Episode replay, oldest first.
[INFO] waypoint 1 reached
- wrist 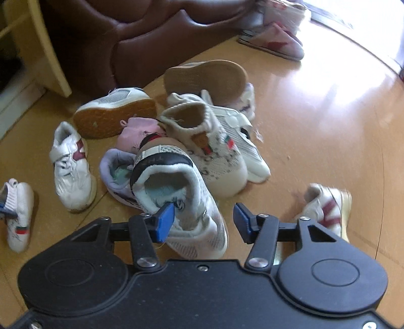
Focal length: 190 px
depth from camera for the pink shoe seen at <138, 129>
~26.4 centimeters
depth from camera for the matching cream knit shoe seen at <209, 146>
~19.4 centimeters
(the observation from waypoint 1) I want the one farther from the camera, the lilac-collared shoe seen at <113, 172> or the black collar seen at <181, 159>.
the lilac-collared shoe
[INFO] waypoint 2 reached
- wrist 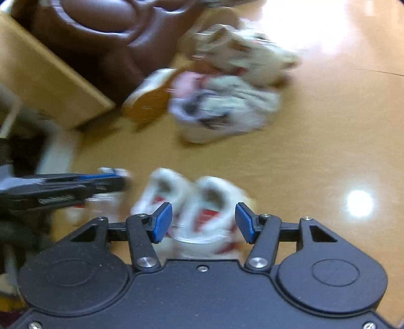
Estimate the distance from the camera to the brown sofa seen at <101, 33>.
~27.3 centimeters
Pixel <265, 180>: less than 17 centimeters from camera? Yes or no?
no
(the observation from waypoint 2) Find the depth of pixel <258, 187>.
~24.3 centimeters
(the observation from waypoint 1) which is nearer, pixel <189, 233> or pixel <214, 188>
pixel <189, 233>
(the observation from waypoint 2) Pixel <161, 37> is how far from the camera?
~41.6 centimeters
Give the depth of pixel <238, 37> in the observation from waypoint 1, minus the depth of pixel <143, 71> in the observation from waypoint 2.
20.9 centimeters
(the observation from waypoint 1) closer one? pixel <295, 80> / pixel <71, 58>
pixel <71, 58>
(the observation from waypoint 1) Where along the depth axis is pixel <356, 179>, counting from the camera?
~29.2 centimeters
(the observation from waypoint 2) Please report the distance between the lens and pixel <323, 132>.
~22.5 centimeters
